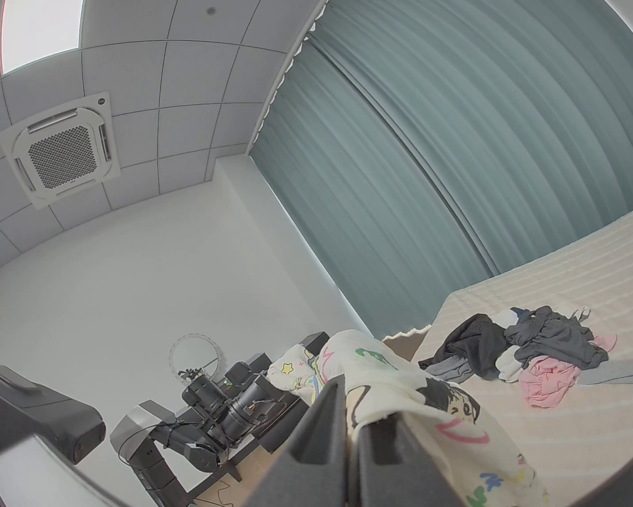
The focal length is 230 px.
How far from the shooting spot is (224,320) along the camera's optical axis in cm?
228.5

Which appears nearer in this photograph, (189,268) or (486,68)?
(486,68)

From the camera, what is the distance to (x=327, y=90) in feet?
5.711

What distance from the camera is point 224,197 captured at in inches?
110.26

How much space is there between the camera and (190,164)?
8.035 ft

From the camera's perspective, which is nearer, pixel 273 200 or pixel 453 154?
pixel 453 154

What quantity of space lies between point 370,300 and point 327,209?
3.510 ft

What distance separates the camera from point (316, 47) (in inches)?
64.06

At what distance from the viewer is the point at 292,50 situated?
1.753 meters

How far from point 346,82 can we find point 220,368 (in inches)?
110.61

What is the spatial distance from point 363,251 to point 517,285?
4.682 ft

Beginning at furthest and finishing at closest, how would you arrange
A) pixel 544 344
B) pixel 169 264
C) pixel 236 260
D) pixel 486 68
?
1. pixel 236 260
2. pixel 169 264
3. pixel 486 68
4. pixel 544 344

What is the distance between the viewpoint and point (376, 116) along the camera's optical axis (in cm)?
154.1

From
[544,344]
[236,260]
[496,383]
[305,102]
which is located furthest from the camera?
[236,260]

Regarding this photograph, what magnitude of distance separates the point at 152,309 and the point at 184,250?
72.0 cm

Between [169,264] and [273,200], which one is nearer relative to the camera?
[169,264]

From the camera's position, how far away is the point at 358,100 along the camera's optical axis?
158.7 centimetres

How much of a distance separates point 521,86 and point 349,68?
126.4 centimetres

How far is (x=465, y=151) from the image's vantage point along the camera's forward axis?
1.201 m

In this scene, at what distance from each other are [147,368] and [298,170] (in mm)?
2464

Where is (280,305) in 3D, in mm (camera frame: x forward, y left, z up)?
(2611, 421, -592)

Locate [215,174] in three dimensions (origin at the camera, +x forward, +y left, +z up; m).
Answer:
(2.791, 1.333, 1.019)

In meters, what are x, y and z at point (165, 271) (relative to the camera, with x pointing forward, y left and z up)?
(2.219, 1.618, -0.183)
